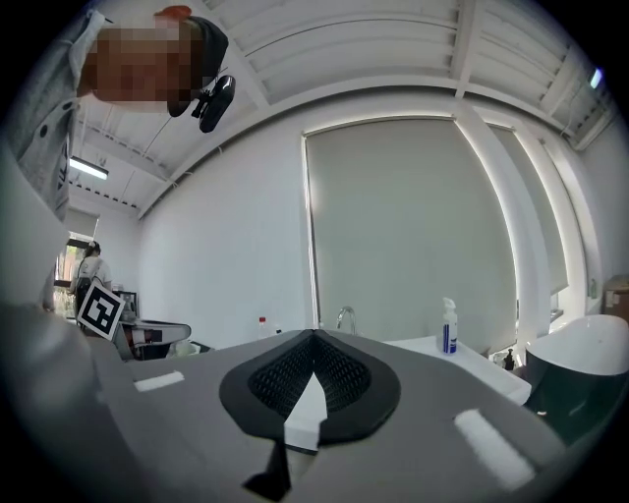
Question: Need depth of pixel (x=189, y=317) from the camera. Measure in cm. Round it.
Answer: ~108 cm

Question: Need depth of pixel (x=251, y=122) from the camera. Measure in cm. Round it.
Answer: ~113 cm

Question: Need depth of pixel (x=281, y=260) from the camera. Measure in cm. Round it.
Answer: ~89 cm

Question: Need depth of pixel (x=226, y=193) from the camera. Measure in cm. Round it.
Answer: ~117 cm

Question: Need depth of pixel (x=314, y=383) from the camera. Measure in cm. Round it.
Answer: ~45 cm

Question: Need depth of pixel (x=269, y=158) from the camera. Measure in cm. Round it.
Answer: ~109 cm

